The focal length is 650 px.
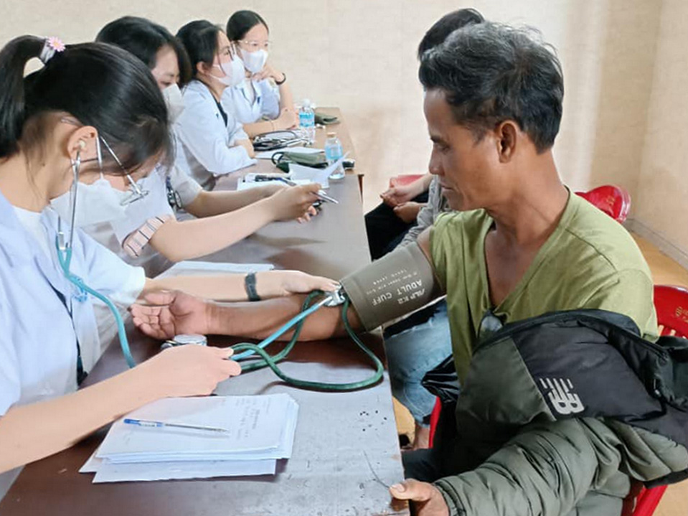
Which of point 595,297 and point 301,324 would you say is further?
point 301,324

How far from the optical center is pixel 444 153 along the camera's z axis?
3.81ft

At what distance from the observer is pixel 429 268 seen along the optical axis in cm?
132

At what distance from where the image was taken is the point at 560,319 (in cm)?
90

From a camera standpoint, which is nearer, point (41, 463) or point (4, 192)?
point (41, 463)

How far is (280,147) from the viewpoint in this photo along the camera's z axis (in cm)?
313

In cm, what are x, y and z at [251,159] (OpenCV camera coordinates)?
(-41, -43, 287)

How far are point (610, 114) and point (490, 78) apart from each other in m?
3.57

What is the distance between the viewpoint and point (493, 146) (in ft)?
3.62

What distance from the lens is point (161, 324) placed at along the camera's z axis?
1261 millimetres

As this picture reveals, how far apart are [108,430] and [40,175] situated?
1.38 feet

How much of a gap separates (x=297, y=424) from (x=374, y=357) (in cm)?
24

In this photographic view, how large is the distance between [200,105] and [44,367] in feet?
5.88

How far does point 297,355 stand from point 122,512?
452 mm

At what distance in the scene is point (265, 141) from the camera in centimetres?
323

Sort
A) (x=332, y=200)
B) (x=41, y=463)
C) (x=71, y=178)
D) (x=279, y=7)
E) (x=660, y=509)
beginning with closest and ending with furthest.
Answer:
1. (x=41, y=463)
2. (x=71, y=178)
3. (x=660, y=509)
4. (x=332, y=200)
5. (x=279, y=7)

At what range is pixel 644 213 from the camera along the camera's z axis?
4.14 metres

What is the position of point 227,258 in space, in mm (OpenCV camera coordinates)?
(-312, 2, 1743)

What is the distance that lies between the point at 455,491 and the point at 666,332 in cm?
70

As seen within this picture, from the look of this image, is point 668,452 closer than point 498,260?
Yes

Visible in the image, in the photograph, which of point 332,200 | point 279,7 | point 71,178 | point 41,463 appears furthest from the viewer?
point 279,7

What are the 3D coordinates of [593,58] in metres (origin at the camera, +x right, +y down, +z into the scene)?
(1.59, -1.27, 4.17)

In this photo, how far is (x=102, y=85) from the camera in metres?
1.02
